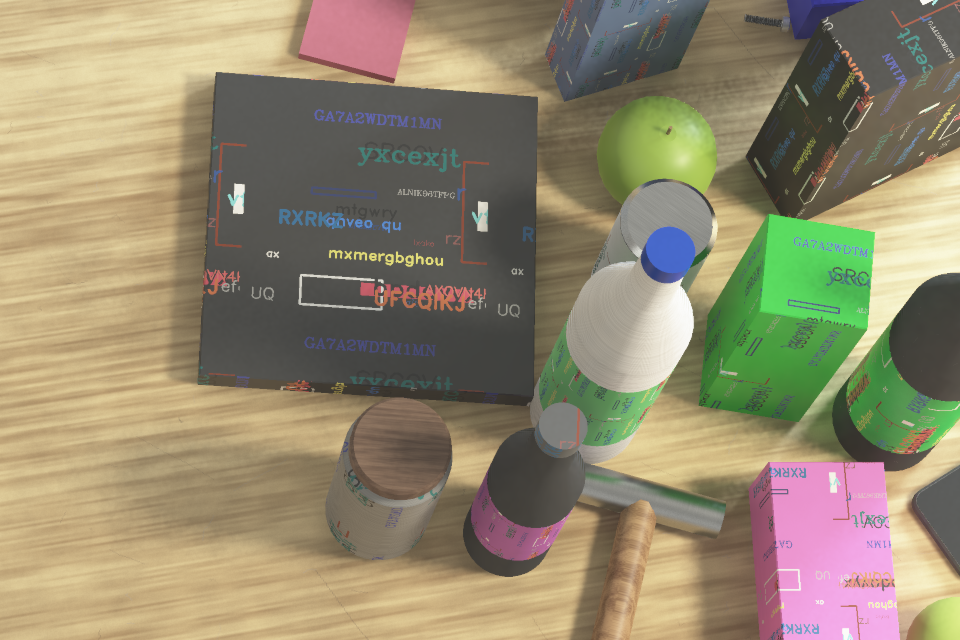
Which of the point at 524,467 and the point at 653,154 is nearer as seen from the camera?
the point at 524,467

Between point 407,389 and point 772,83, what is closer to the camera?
point 407,389

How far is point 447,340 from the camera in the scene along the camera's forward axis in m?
2.07

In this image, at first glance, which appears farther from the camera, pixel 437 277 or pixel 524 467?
pixel 437 277

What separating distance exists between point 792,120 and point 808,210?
0.09 m

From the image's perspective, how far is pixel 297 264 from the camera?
2.07m

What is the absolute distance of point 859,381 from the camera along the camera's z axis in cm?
204.4

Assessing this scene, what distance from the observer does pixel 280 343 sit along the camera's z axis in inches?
80.80

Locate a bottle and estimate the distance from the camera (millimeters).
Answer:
(527, 493), 1896 millimeters

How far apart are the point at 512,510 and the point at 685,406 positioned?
231 millimetres

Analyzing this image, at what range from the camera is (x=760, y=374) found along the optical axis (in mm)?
2031

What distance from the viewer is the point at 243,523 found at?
2026 millimetres

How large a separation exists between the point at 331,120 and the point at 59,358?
0.25 meters

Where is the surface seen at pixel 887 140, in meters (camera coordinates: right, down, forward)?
(0.279, -0.123, 2.074)

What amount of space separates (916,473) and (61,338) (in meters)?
0.60

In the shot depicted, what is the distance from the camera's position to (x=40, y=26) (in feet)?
7.00

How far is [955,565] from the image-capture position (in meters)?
2.08

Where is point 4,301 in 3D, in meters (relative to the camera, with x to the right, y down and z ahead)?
(-0.323, -0.013, 2.058)

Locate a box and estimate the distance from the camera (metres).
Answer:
(787, 318), 1.934 metres
